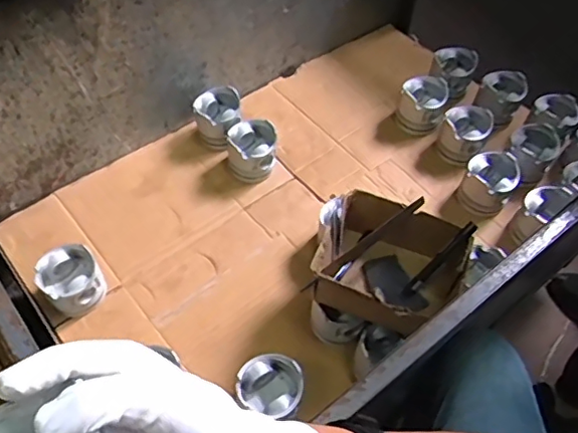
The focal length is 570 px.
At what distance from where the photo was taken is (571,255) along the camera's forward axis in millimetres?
1249

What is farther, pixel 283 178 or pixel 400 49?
pixel 400 49

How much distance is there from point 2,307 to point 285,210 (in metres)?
0.60

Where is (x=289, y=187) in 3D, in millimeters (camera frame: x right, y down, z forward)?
(0, -56, 1099)

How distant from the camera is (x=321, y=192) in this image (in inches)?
43.16

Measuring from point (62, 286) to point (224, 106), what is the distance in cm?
46.2

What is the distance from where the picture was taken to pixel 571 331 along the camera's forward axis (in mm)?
1275

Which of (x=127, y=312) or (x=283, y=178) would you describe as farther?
(x=283, y=178)

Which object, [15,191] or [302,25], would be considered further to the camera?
[302,25]

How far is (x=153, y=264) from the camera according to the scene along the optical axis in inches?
39.12

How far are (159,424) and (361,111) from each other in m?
1.06

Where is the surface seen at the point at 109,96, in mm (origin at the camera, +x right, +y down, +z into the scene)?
(-313, -208, 1006)

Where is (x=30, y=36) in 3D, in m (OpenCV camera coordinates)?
(-0.379, -0.264, 0.853)

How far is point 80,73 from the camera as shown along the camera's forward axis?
945mm

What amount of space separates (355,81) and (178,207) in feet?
1.64

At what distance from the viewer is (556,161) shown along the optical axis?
1.06 m

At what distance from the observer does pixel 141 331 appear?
92.1 centimetres

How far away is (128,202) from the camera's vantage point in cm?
106.4

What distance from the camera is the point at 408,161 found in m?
1.14

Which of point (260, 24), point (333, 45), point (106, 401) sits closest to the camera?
point (106, 401)

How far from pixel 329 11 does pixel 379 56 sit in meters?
0.16

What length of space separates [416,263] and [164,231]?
450 mm

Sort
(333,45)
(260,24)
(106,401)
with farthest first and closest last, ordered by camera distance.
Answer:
1. (333,45)
2. (260,24)
3. (106,401)
